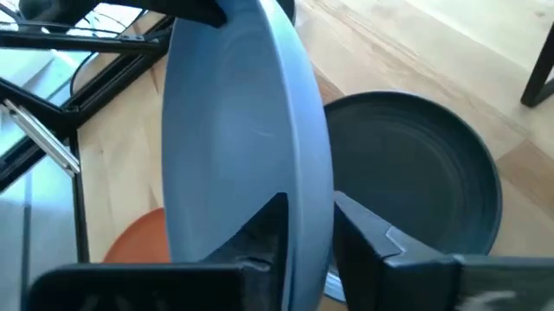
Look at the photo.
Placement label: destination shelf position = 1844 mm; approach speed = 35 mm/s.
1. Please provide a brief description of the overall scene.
A black gripper appears at the bottom of the image, with a pale blue-grey dish standing upright in front of it. Behind that dish, a dark round plate lies on a light wood-patterned surface, and part of an orange-red object is visible to the left. Black frame pieces appear along the left side.
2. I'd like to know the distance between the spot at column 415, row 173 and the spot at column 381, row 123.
Approx. 59 millimeters
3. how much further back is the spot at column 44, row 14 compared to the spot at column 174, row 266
Approx. 631 millimeters
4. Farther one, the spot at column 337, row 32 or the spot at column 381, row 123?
The spot at column 337, row 32
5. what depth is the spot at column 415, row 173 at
Approx. 255 millimeters
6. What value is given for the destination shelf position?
1844 mm
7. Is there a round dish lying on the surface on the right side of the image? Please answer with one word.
Yes
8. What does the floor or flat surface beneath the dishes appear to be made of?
Light wood or wood-look planks
